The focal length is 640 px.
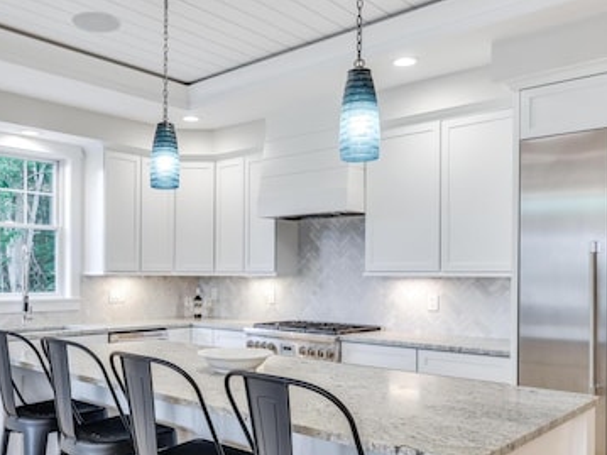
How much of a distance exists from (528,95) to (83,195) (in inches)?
137

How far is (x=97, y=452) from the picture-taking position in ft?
7.58

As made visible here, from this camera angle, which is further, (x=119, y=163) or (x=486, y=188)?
(x=119, y=163)

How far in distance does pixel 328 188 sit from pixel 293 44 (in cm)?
106

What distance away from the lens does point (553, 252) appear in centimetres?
343

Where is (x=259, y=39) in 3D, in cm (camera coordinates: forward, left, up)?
(402, 28, 114)

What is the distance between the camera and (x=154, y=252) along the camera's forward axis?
17.7ft

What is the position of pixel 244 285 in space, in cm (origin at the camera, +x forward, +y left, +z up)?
(583, 55, -53)

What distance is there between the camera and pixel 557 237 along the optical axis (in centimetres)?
343

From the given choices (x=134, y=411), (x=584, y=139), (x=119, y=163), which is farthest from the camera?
(x=119, y=163)

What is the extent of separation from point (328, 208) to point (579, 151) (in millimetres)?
1781

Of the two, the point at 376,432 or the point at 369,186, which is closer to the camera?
the point at 376,432

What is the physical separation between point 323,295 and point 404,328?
788mm

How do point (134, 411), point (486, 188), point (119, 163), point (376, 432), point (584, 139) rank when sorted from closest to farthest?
1. point (376, 432)
2. point (134, 411)
3. point (584, 139)
4. point (486, 188)
5. point (119, 163)

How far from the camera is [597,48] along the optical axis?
3313 millimetres

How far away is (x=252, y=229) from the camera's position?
213 inches

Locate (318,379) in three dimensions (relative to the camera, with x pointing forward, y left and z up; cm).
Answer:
(244, -6, -59)

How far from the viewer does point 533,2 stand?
10.7 feet

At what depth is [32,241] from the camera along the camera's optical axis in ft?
16.4

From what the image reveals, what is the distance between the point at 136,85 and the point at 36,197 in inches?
52.8

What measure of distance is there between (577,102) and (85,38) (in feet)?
9.20

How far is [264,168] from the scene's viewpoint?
5.15m

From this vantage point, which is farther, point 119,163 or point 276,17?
point 119,163
